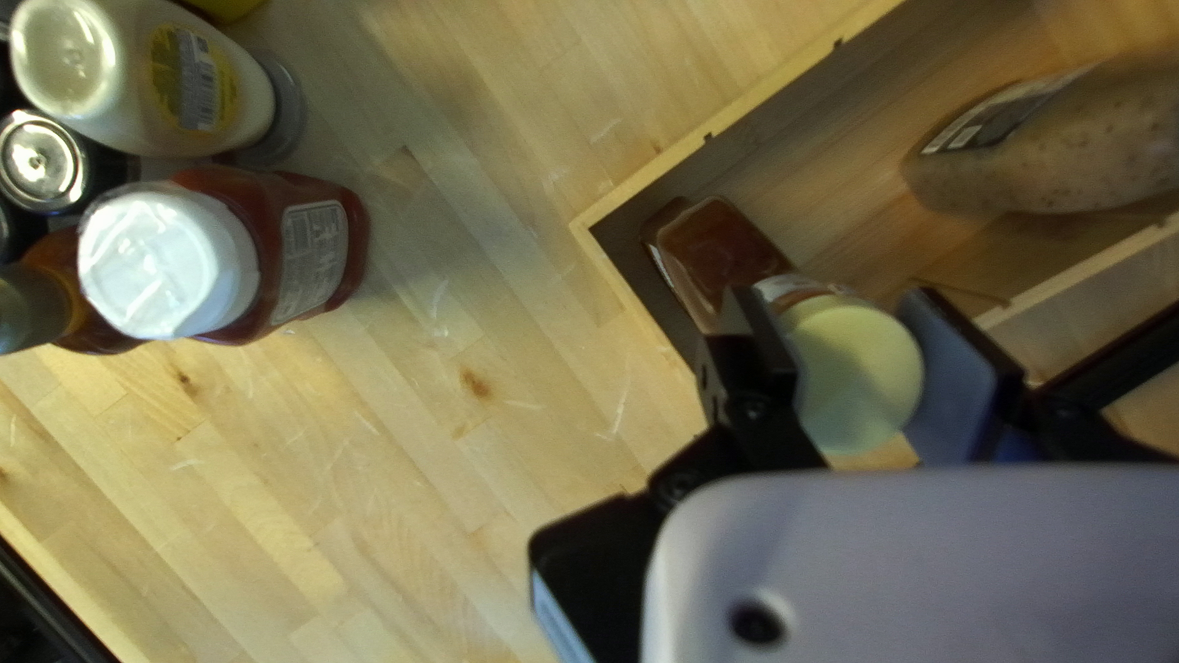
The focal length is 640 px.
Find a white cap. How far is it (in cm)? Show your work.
Location: (166, 245)
Opposite edges: (160, 183), (174, 338)
Size in pixels = √((174 − 160)² + (338 − 183)²) = 156 px
Physical size ≈ 5.4 cm
Depth = focal length × physical size ÷ size in pixels = 640 × 5.4 ÷ 156 = 22.2 cm
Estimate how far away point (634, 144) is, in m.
0.36
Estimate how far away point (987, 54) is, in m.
0.34
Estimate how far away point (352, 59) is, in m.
0.35
